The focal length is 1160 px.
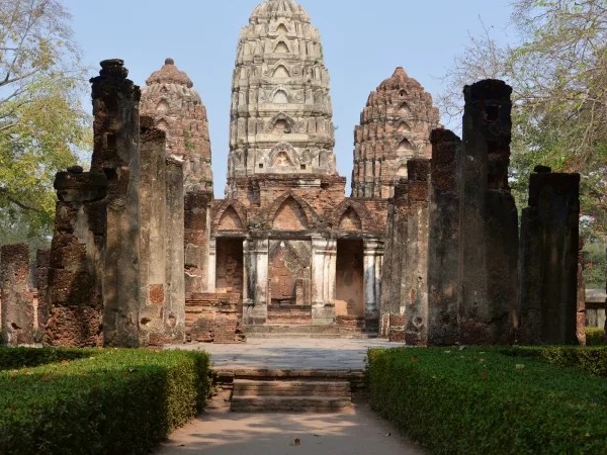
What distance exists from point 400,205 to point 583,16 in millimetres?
9061

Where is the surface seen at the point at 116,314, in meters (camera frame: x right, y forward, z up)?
(-2.40, 14.98, -1.13)

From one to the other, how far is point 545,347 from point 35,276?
981 inches

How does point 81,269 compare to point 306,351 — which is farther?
point 306,351

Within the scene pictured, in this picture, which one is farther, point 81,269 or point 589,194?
point 589,194

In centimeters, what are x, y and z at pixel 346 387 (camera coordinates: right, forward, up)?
(55, 1501, -207)

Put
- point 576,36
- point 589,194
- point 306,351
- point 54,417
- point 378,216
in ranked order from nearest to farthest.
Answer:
point 54,417
point 576,36
point 306,351
point 589,194
point 378,216

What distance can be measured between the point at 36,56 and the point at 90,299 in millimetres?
23118

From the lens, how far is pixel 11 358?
40.3 feet

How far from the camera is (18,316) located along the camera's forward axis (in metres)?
23.8

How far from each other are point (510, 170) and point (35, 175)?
1527 centimetres

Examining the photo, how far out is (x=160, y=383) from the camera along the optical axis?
10.7m

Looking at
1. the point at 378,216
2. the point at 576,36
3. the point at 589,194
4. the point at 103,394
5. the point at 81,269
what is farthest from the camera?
the point at 378,216

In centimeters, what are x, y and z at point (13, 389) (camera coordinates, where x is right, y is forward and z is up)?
(-193, 776, -108)

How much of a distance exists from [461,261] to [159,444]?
5.42 meters

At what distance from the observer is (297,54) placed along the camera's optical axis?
5741cm

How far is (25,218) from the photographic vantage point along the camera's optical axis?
3819cm

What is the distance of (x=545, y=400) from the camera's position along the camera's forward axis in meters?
7.45

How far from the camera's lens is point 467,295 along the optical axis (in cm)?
1472

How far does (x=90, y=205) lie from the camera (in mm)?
13038

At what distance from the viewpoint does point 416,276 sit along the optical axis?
22.6 m

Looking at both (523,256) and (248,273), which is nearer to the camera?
(523,256)

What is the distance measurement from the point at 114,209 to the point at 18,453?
9.40 meters
